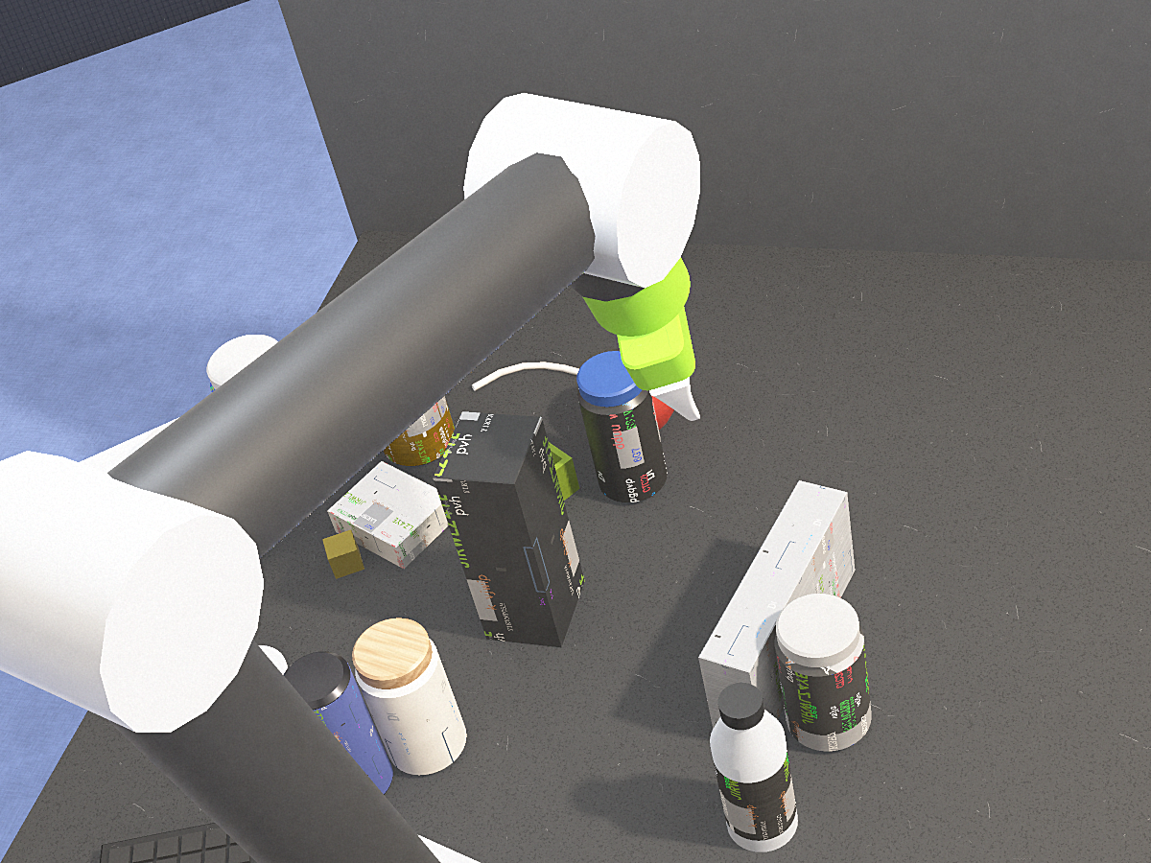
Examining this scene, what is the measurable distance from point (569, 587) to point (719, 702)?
11.04 inches

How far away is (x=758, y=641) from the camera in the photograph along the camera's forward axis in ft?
4.150

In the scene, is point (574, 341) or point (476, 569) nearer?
point (476, 569)

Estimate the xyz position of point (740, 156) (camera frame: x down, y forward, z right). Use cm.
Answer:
(-26.4, 167.4, 15.9)

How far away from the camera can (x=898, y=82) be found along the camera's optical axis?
1.566m

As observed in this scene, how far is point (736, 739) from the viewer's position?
1.173m

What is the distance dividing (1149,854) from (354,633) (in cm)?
65.3

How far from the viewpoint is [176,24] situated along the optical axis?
3595 mm

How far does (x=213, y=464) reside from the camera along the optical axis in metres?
0.834

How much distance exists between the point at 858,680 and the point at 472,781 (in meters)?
0.309

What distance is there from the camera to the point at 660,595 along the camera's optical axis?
143.8 centimetres

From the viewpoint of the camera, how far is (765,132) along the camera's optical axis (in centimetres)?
164.5

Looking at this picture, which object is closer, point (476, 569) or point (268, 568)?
point (476, 569)

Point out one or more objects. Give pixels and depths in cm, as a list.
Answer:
- box [772, 583]: 130.2 cm
- bottle [753, 771]: 118.0 cm

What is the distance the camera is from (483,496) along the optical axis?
1304 millimetres

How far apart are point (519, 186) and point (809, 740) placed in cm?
50.0

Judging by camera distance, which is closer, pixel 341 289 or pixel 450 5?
pixel 450 5

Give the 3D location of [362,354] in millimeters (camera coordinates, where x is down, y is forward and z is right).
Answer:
(-40, 908, -111)
